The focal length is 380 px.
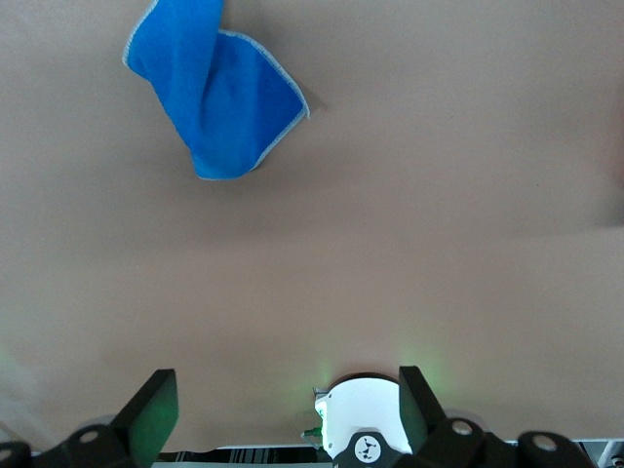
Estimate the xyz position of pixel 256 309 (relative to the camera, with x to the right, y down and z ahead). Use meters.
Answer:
(-0.084, 0.109, 0.556)

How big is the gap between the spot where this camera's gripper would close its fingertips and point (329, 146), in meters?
0.29

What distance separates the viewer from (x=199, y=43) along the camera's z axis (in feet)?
1.00

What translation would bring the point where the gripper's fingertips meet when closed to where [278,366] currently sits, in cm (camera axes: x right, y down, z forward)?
(-4.9, 16.0, 46.9)

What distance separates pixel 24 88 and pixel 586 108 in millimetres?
564

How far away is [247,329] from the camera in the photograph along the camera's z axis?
0.58 m

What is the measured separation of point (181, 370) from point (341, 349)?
0.29m

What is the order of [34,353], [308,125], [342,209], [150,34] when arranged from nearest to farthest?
[150,34] < [308,125] < [342,209] < [34,353]

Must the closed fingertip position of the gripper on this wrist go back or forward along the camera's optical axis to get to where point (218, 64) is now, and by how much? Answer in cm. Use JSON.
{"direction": "forward", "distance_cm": 16.7}

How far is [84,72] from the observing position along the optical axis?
0.37m

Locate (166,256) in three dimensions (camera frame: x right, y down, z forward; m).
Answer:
(-0.199, 0.029, 0.507)

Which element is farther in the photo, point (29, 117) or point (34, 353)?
point (34, 353)

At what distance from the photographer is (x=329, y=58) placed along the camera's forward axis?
0.35 m

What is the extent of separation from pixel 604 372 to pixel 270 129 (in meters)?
0.63

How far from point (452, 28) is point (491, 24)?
0.03m

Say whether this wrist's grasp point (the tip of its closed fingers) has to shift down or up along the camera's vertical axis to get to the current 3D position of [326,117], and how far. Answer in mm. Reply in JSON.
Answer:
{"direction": "up", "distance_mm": 180}

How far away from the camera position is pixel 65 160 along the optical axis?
0.43 meters

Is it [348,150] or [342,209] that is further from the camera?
[342,209]

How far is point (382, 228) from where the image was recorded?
0.46 meters

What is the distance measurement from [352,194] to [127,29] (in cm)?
27.6

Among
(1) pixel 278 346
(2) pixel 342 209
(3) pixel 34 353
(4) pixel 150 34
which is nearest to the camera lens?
(4) pixel 150 34

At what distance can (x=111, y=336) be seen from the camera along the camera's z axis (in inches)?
24.27

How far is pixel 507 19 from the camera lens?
12.76 inches

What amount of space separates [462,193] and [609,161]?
0.490 ft

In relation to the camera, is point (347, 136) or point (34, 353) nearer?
point (347, 136)

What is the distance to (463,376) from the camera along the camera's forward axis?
0.62 metres

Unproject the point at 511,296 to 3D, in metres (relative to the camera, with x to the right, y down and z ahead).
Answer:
(0.269, 0.084, 0.511)
